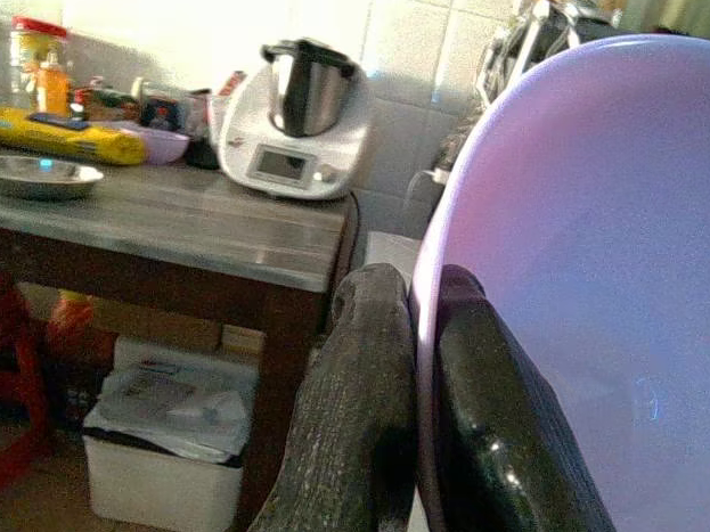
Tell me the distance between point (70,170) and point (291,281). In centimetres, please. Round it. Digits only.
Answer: 41
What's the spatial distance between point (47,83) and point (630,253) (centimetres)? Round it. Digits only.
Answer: 112
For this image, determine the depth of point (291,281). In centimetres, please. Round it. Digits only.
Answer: 52
